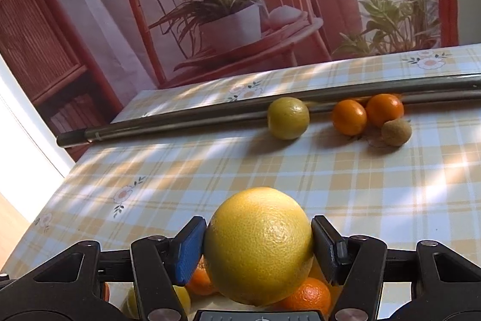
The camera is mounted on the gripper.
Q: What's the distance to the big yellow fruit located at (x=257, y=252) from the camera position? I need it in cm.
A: About 11.6 cm from the camera.
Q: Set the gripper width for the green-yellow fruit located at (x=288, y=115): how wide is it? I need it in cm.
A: 4.5 cm
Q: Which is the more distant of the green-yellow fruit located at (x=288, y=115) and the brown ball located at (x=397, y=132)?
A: The green-yellow fruit is the farther one.
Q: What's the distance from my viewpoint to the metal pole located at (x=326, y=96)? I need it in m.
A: Depth: 0.353 m.
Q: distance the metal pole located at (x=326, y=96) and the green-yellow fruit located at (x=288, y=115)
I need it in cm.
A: Best guess: 5.4 cm.
